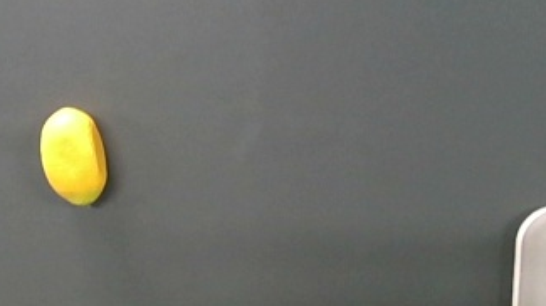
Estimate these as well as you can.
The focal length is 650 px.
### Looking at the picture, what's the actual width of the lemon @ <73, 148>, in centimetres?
A grasp on the lemon @ <73, 148> requires a jaw opening of about 5.1 cm.

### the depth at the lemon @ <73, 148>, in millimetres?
The lemon @ <73, 148> sits 544 mm from the camera.

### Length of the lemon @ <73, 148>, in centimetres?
A ruler laid along the lemon @ <73, 148> would read about 8.7 cm.

